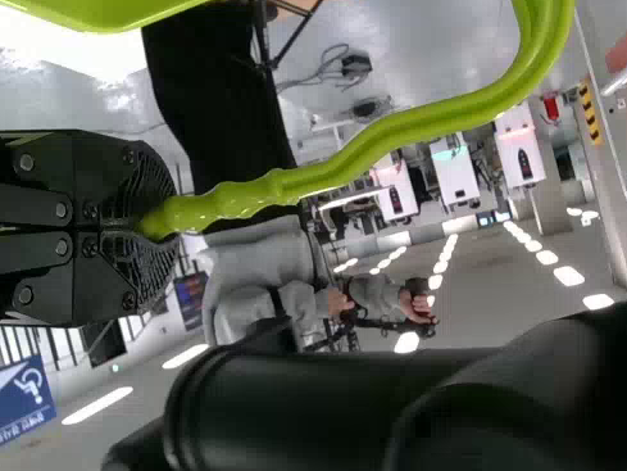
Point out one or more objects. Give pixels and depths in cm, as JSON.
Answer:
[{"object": "basket", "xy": [132, 9], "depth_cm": 38.0}]

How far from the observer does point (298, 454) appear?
244 mm

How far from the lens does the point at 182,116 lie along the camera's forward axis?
150.5 centimetres

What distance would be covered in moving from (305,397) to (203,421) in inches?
2.68

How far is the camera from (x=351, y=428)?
0.234 meters

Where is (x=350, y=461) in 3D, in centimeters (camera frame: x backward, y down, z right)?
(-22.8, 10.2, 1.7)

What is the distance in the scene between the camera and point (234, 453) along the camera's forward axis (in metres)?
0.270

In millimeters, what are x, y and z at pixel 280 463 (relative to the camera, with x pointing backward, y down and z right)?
(-250, 112, -16)

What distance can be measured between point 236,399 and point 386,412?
3.44 inches

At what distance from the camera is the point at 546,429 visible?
15.2 centimetres

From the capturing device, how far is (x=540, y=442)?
0.151 m

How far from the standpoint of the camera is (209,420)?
0.919 feet

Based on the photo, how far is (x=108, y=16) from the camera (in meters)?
0.375
